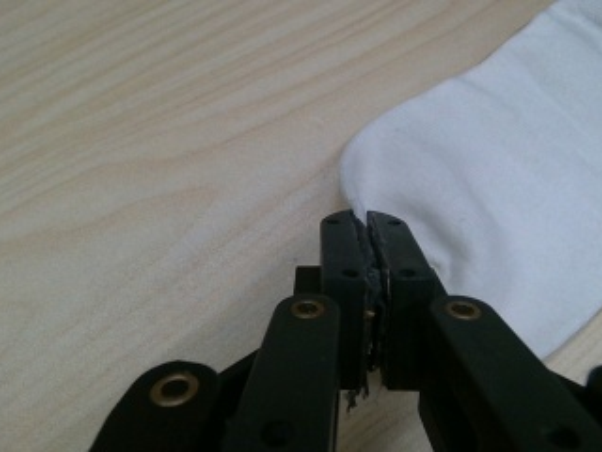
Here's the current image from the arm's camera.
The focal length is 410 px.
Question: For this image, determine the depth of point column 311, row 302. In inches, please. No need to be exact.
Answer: It's 3 inches away.

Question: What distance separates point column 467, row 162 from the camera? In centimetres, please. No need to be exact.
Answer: The depth is 11 centimetres.

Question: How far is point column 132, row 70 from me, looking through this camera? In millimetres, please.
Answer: About 146 millimetres.

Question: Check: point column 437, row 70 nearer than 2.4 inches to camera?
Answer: no

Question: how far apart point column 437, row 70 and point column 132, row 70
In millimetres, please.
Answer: roughly 108 millimetres

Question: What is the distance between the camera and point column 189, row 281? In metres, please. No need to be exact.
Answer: Point column 189, row 281 sits about 0.11 metres away.

